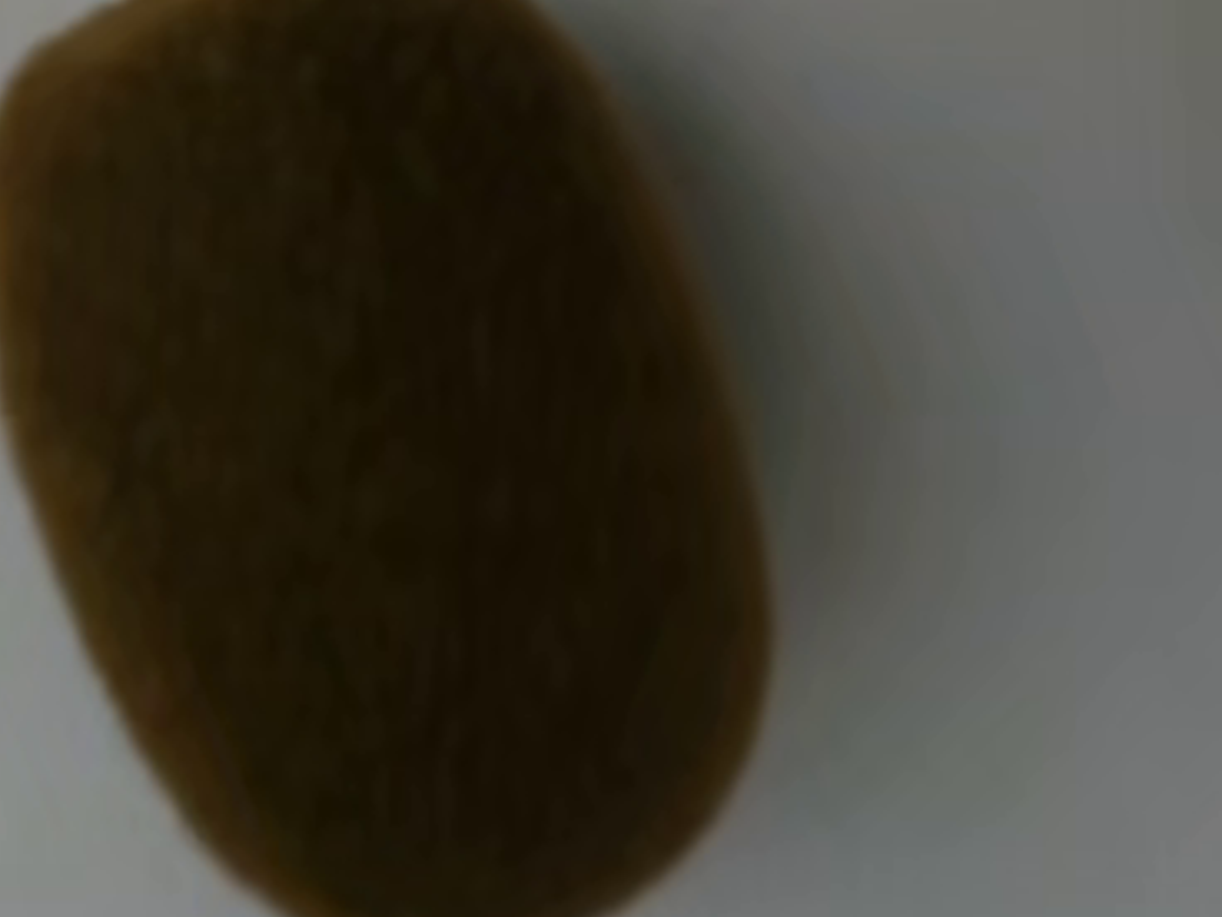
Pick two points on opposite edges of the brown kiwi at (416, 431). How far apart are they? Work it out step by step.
Real size ≈ 4.9 cm
Edge pixels: (58, 563), (703, 326)
Apparent size = √((703 - 58)² + (563 - 326)²) = 687 px
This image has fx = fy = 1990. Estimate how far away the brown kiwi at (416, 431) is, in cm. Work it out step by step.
Depth = focal length × real size / apparent size = 1990 × 4.9 / 687 = 14.2 cm
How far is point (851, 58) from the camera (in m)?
0.176
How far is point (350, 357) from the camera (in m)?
0.137
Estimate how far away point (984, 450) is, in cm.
18.4
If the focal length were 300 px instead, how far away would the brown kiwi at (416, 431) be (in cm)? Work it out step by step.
Depth = focal length × real size / apparent size = 300 × 4.9 / 687 = 2.1 cm
